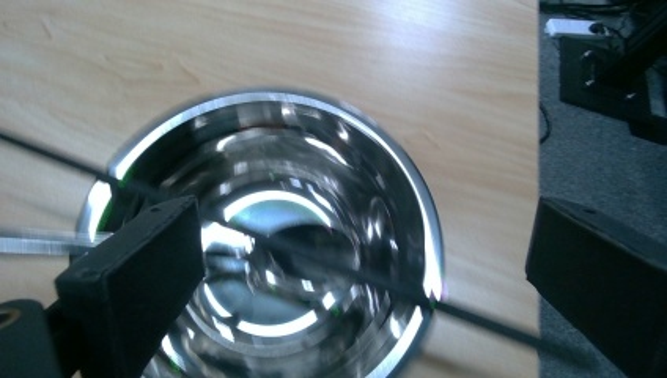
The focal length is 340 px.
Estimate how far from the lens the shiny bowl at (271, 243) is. Roughly 16.0 cm.
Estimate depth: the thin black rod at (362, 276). Roughly 15.6 cm.
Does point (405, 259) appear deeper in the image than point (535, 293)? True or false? False.
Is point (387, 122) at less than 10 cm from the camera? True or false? False.
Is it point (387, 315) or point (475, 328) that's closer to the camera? Point (387, 315).
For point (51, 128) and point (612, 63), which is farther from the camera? Point (612, 63).
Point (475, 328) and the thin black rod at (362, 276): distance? Roughly 6.9 cm.
